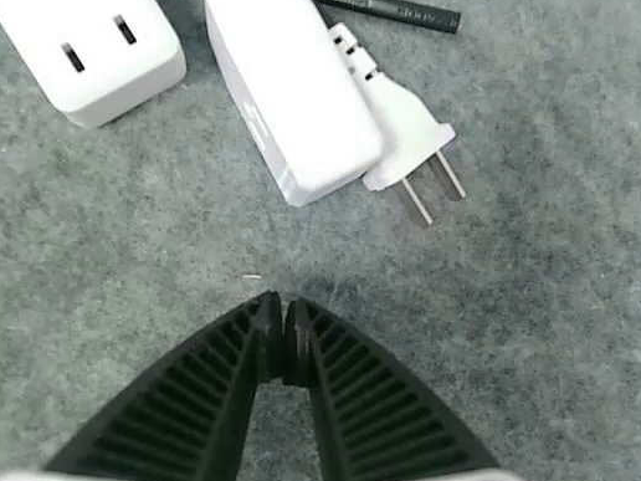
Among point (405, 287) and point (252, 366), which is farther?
point (405, 287)

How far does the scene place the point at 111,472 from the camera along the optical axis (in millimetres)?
79

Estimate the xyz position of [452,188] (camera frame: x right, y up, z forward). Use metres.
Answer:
(0.036, 0.014, 0.152)

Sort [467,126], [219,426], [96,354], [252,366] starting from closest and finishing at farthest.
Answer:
[219,426]
[252,366]
[96,354]
[467,126]

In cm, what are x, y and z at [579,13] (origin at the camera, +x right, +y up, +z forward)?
(7.6, 6.7, 16.1)

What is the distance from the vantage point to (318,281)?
0.143 m

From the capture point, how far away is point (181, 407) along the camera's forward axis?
0.091m

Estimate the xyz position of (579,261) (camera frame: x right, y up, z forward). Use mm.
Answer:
(73, -6, 157)

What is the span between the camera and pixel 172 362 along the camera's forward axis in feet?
0.329

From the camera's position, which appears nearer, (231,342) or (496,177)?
(231,342)

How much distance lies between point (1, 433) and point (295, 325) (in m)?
0.072

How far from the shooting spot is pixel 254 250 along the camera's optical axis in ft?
0.462

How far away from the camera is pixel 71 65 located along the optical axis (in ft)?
0.376

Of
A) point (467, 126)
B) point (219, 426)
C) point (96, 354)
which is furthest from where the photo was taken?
point (467, 126)

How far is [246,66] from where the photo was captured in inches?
4.55

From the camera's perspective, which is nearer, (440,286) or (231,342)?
(231,342)

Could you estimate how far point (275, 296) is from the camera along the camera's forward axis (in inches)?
5.09

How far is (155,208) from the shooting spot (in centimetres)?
13.7

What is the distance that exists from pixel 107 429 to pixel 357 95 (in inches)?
3.09

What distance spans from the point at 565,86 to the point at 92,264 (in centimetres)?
13.6

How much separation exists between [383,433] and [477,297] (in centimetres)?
7.3

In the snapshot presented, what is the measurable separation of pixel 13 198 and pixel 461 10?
126mm

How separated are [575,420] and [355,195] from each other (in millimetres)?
86
